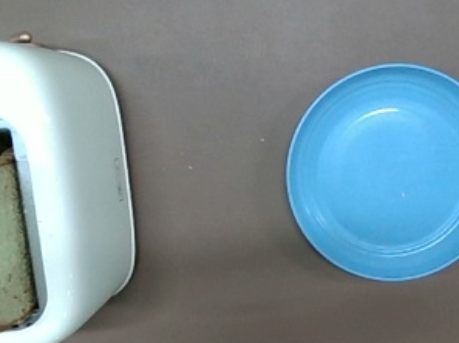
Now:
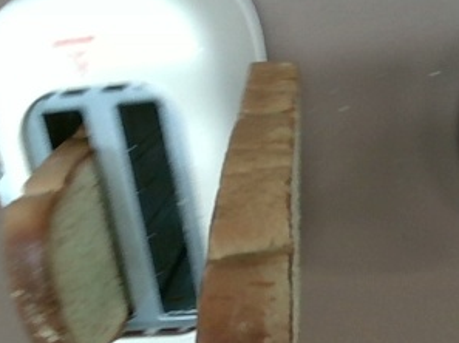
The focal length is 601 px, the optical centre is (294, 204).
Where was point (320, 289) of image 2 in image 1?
[173, 328]
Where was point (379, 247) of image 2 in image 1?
[223, 288]
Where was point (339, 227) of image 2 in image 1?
[188, 270]
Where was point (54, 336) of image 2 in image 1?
out of view
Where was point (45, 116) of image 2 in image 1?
out of view
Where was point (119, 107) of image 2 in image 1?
out of view
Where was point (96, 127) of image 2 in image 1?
out of view
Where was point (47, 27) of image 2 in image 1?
out of view
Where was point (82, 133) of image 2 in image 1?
out of view
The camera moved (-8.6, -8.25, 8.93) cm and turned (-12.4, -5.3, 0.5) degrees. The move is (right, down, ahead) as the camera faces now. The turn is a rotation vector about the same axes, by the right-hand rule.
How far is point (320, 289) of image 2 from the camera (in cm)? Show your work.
In image 1: (173, 328)
Lens distortion: small
Corrected for the turn = (173, 328) rotated by (12.4, 5.3, -0.5) degrees = (233, 196)
Disparity in y = 196 - 289 = -93 px
Pixels from centre = 196 - 204 = -8 px
Depth = (focal length * move down - pixels from centre * move ahead) / disparity = (601 * (-8.25) - (-8) * 8.93) / (-93) = (-4958.25 - (-71.44)) / (-93) = -4886.81 / (-93) = 52.5 cm
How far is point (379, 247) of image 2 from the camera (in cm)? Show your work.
In image 1: (223, 288)
Lens distortion: small
Corrected for the turn = (223, 288) rotated by (12.4, 5.3, -0.5) degrees = (280, 157)
Disparity in x = 280 - 379 = -99 px
Pixels from centre = 280 - 294 = -14 px
Depth = (focal length * move right - pixels from centre * move ahead) / disparity = (601 * (-8.6) - (-14) * 8.93) / (-99) = (-5168.6 - (-125.02)) / (-99) = -5043.58 / (-99) = 50.9 cm
